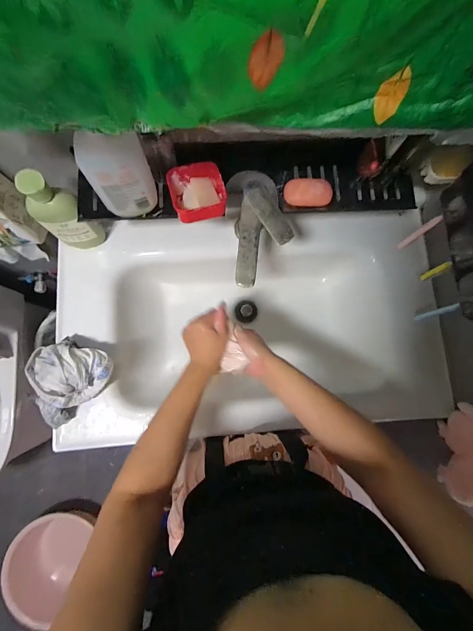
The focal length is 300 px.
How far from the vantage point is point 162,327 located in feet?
2.395

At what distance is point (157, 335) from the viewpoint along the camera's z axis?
72.0cm

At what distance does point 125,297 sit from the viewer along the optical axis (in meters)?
0.668

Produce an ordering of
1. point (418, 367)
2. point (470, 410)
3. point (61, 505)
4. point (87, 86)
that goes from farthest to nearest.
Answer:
point (61, 505) > point (418, 367) > point (470, 410) > point (87, 86)

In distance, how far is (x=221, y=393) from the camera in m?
0.706

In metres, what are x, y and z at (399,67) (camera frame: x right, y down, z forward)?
(0.126, -0.192, 0.230)

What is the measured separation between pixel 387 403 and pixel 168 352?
52.5cm

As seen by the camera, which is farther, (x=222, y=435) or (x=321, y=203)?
(x=222, y=435)

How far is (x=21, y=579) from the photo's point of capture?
109.7 cm

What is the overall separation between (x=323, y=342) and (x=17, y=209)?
0.726m

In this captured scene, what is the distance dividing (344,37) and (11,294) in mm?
1107

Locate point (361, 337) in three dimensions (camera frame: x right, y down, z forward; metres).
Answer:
(0.303, 0.054, 0.718)

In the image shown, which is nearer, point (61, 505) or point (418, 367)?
point (418, 367)

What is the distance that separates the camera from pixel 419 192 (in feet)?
2.206

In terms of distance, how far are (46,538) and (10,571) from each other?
130 mm

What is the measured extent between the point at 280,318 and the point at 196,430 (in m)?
0.355

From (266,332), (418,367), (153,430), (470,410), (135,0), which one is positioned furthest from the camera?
(266,332)

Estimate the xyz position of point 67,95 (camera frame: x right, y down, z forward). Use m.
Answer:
(-0.117, -0.152, 0.206)

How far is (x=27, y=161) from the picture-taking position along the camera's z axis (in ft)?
1.792

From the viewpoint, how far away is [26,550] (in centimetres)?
112.7

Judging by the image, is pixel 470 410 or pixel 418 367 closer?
pixel 470 410

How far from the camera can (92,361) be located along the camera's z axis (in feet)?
1.804

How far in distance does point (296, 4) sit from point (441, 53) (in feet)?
0.455
